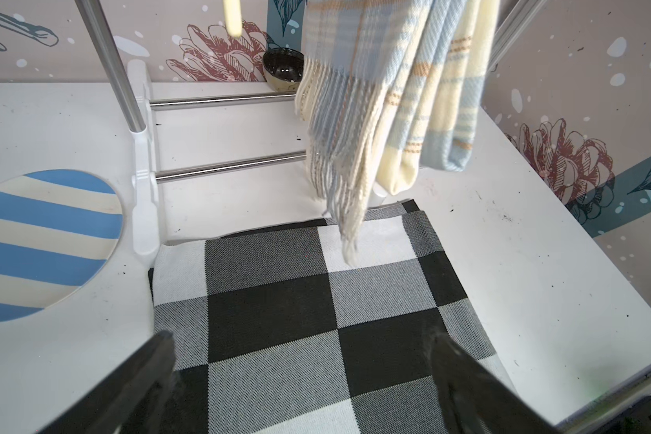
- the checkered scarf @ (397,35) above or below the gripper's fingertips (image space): above
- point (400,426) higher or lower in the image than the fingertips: lower
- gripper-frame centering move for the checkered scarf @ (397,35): right: 0.066 m; up: 0.098 m
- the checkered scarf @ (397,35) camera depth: 0.188 m
